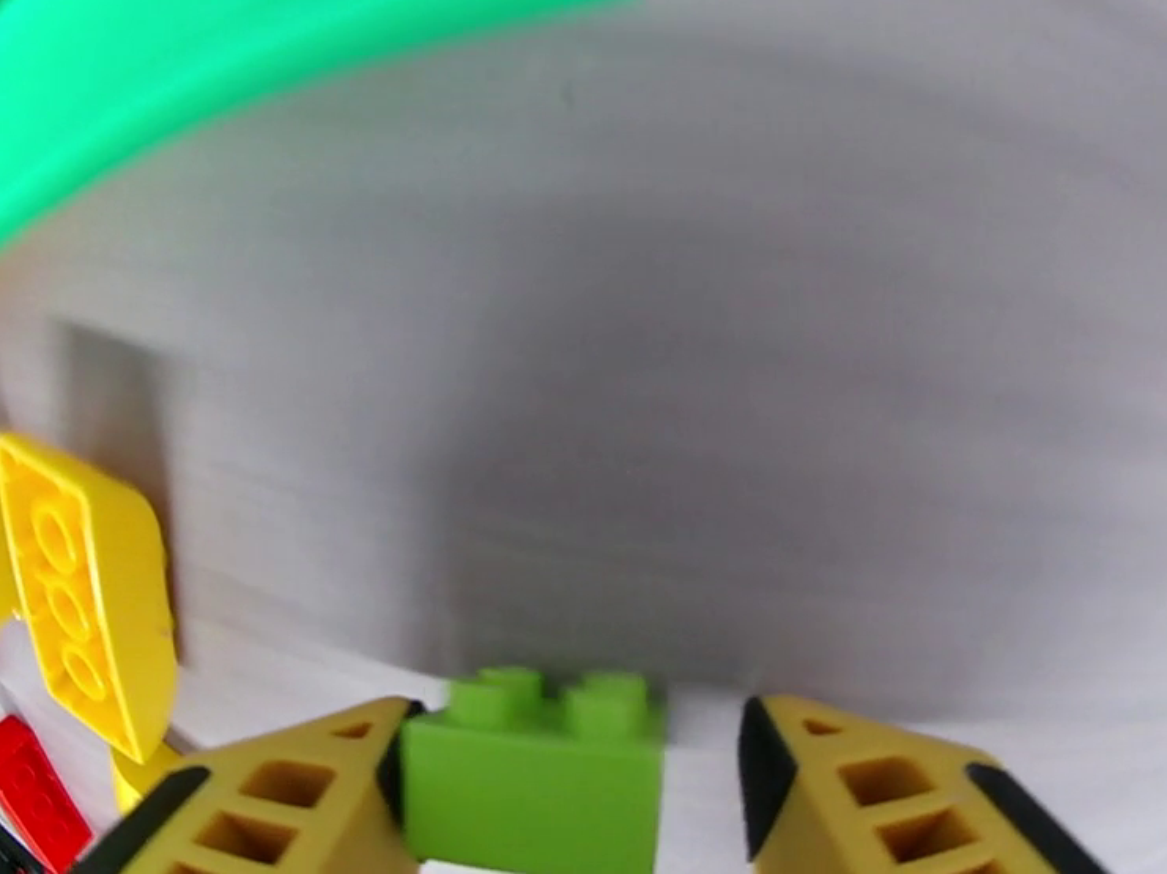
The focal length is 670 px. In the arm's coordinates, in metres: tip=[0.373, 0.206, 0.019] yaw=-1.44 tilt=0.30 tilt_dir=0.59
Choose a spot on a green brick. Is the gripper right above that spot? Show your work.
Green brick: at (526, 786)
Where the gripper would land: (612, 732)
Offset right in the picture ≈ -0.008 m
Offset up in the picture ≈ 0.007 m (as if seen from straight overhead; perspective puts the point's pixel below the landing spot)
Picture right, in the arm's axes = (cos(yaw), sin(yaw)) = (cos(-1.44), sin(-1.44)) = (0.130, -0.991)
Picture up, in the arm's axes = (-sin(yaw), cos(yaw)) = (0.991, 0.130)
Move = offset right * picture right + offset up * picture up = -0.008 * (0.130, -0.991) + 0.007 * (0.991, 0.130) = (0.006, 0.009) m
Target = tip + move = (0.373, 0.206) + (0.006, 0.009) = (0.379, 0.215) m
Distance to move = sqrt(0.006^2 + 0.009^2) = 0.011 m
Lined up (within 0.02 m)? 0.011 < 0.02, so yes
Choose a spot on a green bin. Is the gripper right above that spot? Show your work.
Green bin: at (208, 43)
Where the gripper would land: (612, 732)
Offset right in the picture ≈ -0.034 m
Offset up in the picture ≈ 0.089 m
Picture right, in the arm's axes = (cos(yaw), sin(yaw)) = (cos(-1.44), sin(-1.44)) = (0.130, -0.991)
Picture up, in the arm's axes = (-sin(yaw), cos(yaw)) = (0.991, 0.130)
Move = offset right * picture right + offset up * picture up = -0.034 * (0.130, -0.991) + 0.089 * (0.991, 0.130) = (0.084, 0.045) m
Target = tip + move = (0.373, 0.206) + (0.084, 0.045) = (0.457, 0.251) m
Distance to move = sqrt(0.084^2 + 0.045^2) = 0.095 m
Lined up (within 0.02 m)? 0.095 >= 0.02, so no
